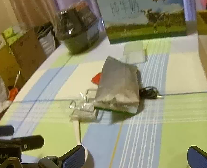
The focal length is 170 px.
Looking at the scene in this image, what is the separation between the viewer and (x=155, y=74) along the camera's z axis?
407 millimetres

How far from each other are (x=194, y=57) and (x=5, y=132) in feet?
1.495

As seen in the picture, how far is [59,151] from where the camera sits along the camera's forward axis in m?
0.313

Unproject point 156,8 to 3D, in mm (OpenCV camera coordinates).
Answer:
(154, -240, 499)

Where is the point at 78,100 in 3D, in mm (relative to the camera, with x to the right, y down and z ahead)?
(-61, 39, 420)

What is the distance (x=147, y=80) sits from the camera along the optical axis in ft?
1.306

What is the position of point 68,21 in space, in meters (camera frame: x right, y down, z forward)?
(-0.126, -0.215, 0.577)

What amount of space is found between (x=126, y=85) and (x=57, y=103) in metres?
0.202

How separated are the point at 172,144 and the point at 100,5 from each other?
0.483 meters

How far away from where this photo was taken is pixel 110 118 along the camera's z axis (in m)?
0.341

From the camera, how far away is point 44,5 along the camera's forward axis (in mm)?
1570

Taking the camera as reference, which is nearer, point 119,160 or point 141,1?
point 119,160

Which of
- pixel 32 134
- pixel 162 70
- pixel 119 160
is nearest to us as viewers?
pixel 119 160

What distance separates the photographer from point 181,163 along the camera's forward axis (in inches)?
8.45

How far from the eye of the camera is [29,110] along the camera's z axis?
1.537ft

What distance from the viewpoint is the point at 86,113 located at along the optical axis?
358 millimetres

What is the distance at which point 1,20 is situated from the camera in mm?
1714

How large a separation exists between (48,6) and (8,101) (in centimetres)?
98.1

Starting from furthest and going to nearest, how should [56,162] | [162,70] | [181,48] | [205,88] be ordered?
[181,48] → [162,70] → [205,88] → [56,162]

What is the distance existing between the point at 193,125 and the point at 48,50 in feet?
5.033

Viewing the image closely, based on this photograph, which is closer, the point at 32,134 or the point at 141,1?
the point at 32,134

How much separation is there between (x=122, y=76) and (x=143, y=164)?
0.182 m

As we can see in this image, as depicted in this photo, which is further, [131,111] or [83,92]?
[83,92]
